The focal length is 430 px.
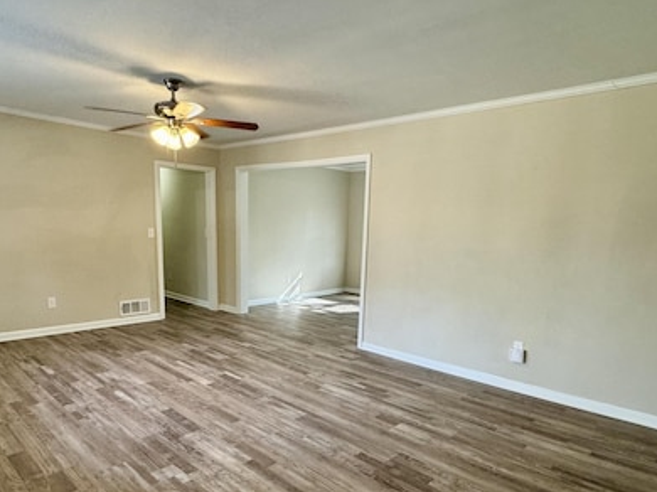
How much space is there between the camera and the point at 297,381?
12.3 ft

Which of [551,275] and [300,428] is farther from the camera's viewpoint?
[551,275]

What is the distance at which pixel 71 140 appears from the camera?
16.8ft

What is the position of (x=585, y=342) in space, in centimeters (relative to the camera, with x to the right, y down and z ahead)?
(204, 80, 337)

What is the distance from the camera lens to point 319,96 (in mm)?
3876

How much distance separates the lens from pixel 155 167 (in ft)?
19.2

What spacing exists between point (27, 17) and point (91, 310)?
3690mm

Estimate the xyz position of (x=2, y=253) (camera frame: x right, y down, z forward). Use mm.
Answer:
(-3531, 119, 4618)

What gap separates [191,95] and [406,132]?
205cm

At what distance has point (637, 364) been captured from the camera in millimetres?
3136

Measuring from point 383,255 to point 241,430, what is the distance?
2.50 m

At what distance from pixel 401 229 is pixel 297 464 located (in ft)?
8.96

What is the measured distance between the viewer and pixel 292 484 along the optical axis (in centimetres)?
220

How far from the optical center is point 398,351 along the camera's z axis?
14.9 ft

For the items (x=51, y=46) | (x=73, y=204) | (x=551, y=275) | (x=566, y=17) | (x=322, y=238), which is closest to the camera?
(x=566, y=17)

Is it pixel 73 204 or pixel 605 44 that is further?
pixel 73 204

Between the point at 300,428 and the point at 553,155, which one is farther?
the point at 553,155

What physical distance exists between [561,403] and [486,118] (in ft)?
8.23

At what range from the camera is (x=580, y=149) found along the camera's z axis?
3.46m

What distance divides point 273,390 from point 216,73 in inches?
98.7

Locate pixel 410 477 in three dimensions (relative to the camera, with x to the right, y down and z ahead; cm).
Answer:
(47, 134, 231)

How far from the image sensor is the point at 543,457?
102 inches

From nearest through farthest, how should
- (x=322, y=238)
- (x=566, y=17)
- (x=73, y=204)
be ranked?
(x=566, y=17) < (x=73, y=204) < (x=322, y=238)
